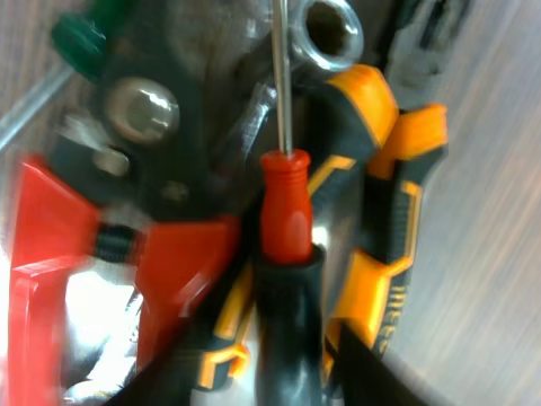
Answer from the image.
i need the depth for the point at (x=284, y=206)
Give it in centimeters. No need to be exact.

8 cm.

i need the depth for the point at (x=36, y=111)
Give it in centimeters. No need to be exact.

9 cm.

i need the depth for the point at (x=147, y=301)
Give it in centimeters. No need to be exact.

9 cm.

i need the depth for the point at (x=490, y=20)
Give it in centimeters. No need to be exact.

12 cm.

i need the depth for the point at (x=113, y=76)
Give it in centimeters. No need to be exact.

8 cm.

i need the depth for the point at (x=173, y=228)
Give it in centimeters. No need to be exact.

9 cm.

